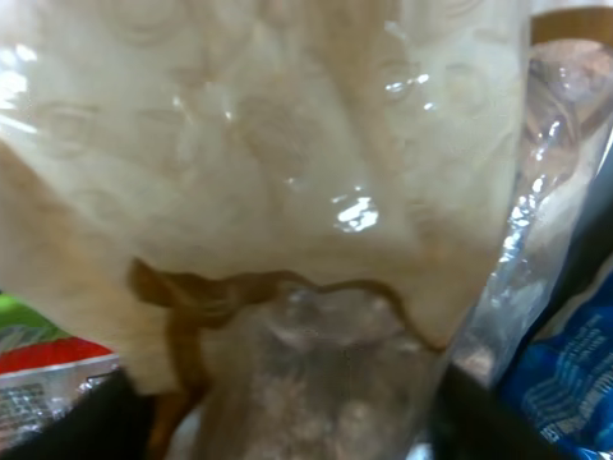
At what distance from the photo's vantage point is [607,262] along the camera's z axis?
14.0cm

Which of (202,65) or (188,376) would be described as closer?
(188,376)

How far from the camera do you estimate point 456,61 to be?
121 millimetres

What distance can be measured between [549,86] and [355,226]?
6.9 centimetres

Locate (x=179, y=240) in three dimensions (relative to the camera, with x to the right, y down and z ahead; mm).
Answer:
(-39, 3, 125)

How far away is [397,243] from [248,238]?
0.05 meters

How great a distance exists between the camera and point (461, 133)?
127 millimetres

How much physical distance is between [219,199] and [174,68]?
40 millimetres

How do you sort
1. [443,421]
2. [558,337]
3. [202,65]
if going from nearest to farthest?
1. [443,421]
2. [202,65]
3. [558,337]

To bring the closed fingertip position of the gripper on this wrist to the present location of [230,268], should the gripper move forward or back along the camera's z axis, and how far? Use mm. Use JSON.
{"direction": "forward", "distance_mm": 29}

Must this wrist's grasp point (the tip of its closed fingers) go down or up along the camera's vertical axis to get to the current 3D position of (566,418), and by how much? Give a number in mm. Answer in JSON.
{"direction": "down", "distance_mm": 24}

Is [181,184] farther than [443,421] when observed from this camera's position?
Yes

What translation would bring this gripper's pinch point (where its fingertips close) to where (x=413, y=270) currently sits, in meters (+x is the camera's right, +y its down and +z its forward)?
(0.039, -0.021, 0.037)

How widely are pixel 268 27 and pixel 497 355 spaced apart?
128mm

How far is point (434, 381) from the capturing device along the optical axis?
0.08 meters

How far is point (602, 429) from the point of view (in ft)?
0.40

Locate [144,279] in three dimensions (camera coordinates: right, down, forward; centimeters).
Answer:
(-4.9, 1.5, 12.4)

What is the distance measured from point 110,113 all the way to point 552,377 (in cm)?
16.2

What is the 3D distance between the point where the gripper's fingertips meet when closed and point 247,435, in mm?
23

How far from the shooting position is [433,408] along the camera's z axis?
77mm

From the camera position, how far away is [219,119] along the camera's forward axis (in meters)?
0.12

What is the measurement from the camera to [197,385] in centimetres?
7.8

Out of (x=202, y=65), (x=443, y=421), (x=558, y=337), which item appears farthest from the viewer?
(x=558, y=337)

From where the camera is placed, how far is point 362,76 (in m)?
0.12

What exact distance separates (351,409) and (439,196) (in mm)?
77

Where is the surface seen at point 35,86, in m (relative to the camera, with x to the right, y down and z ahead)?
(-0.080, -0.042, 0.117)

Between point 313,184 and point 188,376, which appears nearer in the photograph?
point 188,376
